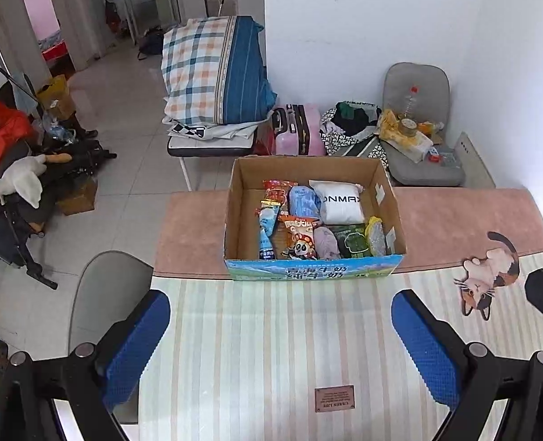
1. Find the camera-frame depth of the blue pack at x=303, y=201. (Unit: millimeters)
It's about 614 millimeters away.
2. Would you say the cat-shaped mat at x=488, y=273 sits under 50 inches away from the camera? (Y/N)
Y.
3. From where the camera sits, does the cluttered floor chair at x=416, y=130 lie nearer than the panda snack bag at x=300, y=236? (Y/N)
N.
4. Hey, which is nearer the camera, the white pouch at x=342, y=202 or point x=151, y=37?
The white pouch at x=342, y=202, by the look of it.
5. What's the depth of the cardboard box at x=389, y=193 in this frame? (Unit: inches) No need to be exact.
About 22 inches.
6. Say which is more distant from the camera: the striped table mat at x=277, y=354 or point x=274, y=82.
My answer is point x=274, y=82.
